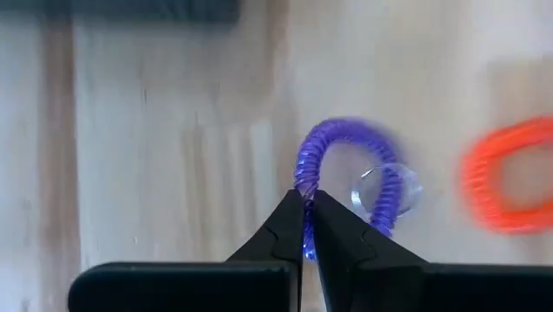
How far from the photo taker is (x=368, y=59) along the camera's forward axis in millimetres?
123

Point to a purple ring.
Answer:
(348, 174)

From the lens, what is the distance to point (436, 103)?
0.12 meters

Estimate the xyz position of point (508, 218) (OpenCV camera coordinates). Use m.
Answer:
(0.092, 0.025, 0.110)

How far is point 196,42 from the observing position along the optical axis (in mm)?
127

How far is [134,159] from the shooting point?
12.4 centimetres

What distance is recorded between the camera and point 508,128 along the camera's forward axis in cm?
11.5

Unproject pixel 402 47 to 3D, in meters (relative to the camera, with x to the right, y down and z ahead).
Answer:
(0.055, -0.047, 0.122)

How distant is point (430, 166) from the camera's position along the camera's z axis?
0.387ft

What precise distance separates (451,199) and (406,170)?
22 millimetres

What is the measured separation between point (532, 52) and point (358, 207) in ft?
0.33

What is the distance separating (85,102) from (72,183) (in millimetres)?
36

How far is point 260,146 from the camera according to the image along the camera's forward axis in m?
0.12

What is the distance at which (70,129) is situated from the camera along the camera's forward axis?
12.6 centimetres

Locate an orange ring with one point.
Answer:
[509,177]

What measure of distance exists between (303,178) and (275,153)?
0.02 m
